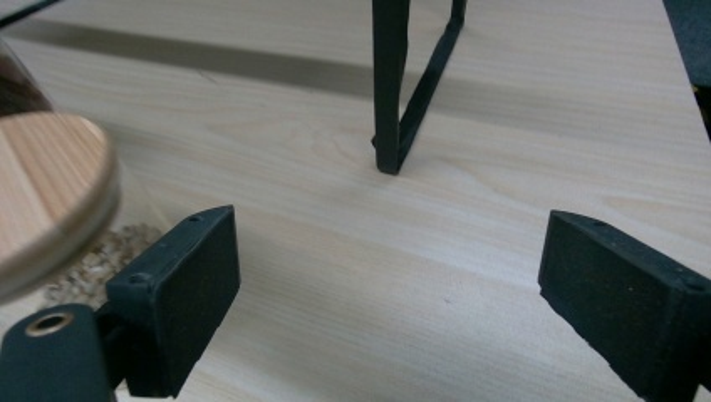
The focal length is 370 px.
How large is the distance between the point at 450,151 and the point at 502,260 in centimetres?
7.7

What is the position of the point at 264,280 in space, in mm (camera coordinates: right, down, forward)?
(-43, 38, 171)

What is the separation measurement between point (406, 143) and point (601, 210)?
0.109 m

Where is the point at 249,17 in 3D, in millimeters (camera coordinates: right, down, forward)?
(-106, -184, 364)

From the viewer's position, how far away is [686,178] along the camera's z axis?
0.644 ft

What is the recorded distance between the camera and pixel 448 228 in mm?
184

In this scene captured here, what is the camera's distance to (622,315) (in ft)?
0.219

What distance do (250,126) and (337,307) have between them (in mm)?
146

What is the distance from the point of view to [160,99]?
0.276 metres

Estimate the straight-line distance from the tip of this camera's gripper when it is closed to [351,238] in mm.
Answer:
73

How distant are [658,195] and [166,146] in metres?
0.290

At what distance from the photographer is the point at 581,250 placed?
2.99 inches

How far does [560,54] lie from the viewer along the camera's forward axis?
285mm

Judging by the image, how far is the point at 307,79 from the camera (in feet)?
0.926

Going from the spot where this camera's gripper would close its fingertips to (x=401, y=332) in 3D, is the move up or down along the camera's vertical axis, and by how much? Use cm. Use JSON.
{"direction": "down", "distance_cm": 4.9}

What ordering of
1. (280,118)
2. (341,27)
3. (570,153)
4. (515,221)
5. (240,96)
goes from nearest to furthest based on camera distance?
(515,221), (570,153), (280,118), (240,96), (341,27)

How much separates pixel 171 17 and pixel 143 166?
9.09 inches

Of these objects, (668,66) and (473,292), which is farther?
(668,66)

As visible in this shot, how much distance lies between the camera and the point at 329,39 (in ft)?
1.057

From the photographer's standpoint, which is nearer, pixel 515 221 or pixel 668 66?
pixel 515 221

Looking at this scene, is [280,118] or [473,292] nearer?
[473,292]

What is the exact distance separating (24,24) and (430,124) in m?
0.447

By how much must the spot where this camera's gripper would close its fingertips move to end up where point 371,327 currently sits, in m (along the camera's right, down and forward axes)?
(-0.002, 0.047, 0.042)

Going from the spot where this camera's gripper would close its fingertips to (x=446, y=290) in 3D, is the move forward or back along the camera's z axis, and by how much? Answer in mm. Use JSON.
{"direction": "forward", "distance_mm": 50}

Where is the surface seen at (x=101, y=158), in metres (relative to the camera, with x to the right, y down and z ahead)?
(-0.072, -0.012, 0.103)

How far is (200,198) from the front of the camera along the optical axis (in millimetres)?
208

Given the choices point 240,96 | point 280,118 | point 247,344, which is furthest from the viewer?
point 240,96
